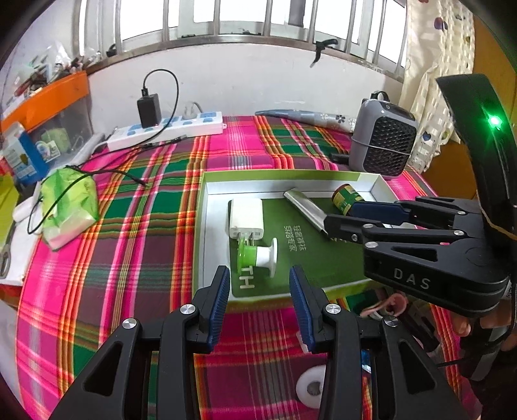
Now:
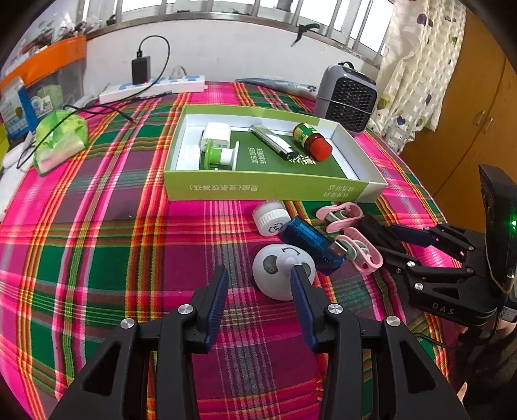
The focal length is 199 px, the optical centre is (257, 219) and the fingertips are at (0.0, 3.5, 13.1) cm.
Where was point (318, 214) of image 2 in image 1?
[362, 314]
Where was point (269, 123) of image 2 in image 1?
[304, 185]
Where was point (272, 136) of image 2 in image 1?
[308, 202]
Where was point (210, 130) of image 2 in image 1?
[239, 209]
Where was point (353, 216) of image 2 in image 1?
[397, 312]
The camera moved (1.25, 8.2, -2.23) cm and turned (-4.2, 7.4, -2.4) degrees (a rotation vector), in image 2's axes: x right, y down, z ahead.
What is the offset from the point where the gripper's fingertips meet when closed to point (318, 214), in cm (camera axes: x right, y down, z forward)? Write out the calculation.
In image 1: (362, 314)
Lens distortion: too large to triangulate
Estimated depth ≈ 18.4 cm
Right of the camera ≈ 5.8 cm
Down from the camera ≈ -0.5 cm
From the fingertips = (right, down, depth) - fingertips = (5.8, -0.5, 18.4) - (0.0, 3.5, 13.1) = (5.8, -4.0, 5.3) cm
Between the fingers? no
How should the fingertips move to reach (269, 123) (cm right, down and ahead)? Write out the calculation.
In image 1: (304, 185)
Lens distortion: too large to triangulate
Estimated depth ≈ 26.8 cm
Right of the camera ≈ 1.7 cm
Down from the camera ≈ -14.2 cm
From the fingertips = (right, down, depth) - fingertips = (1.7, -14.2, 26.8) - (0.0, 3.5, 13.1) = (1.7, -17.7, 13.7) cm
Between the fingers? no
